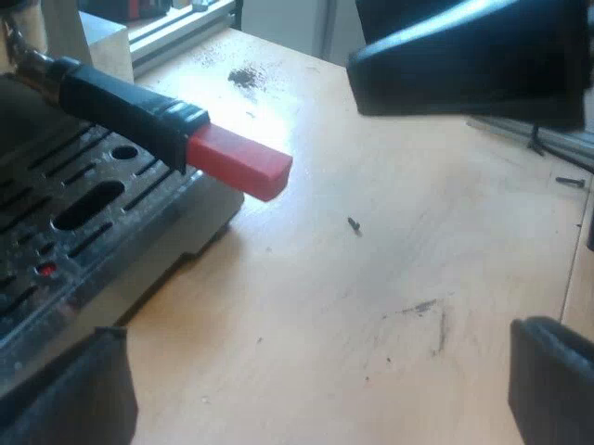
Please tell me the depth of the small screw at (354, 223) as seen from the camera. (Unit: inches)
18.4
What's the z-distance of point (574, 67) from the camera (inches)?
6.9
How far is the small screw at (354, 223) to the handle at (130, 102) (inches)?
9.4
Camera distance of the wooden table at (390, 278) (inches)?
16.7
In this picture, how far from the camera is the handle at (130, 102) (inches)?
10.7
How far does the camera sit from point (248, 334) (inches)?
14.7
